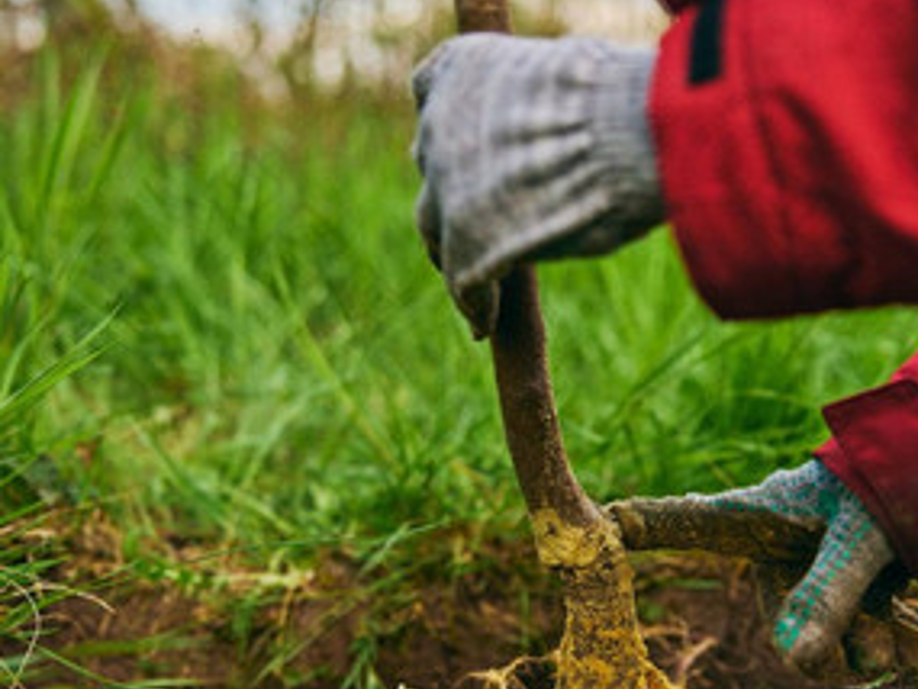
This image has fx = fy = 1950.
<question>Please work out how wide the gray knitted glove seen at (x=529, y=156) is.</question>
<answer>0.100 m.</answer>
